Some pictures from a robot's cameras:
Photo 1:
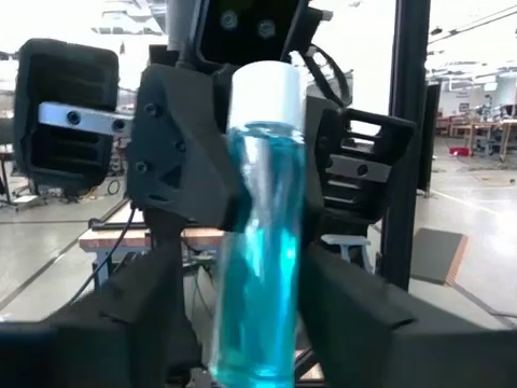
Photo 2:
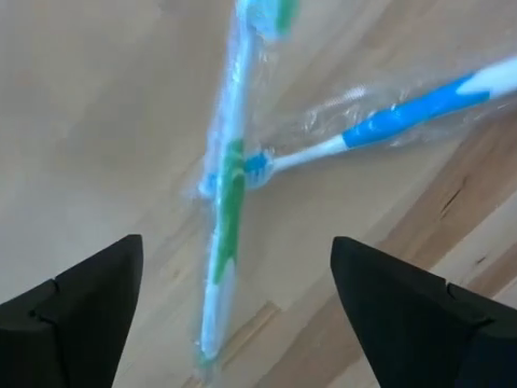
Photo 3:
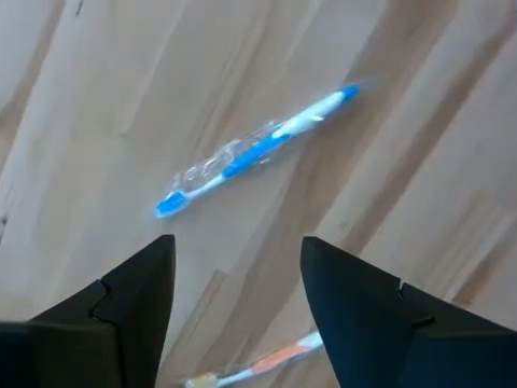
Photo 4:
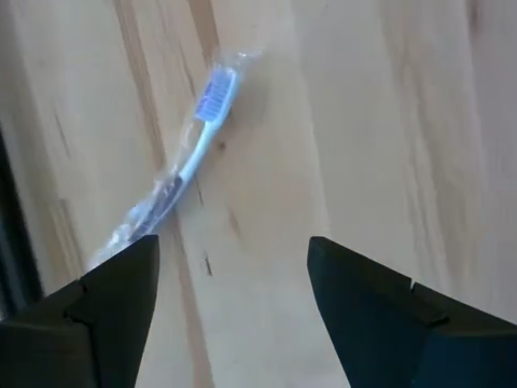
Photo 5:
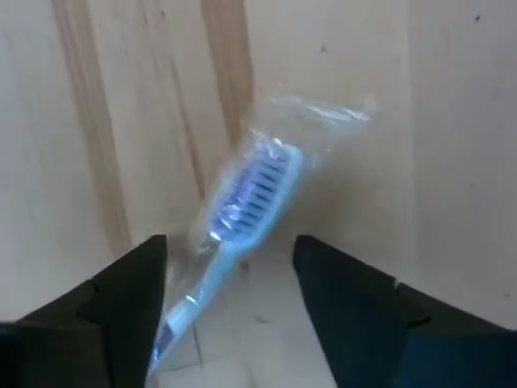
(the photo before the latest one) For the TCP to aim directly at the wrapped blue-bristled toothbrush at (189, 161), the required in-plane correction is 21 mm to the left and 6 mm up.
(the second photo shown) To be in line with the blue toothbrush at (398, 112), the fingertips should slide 71 mm to the right.
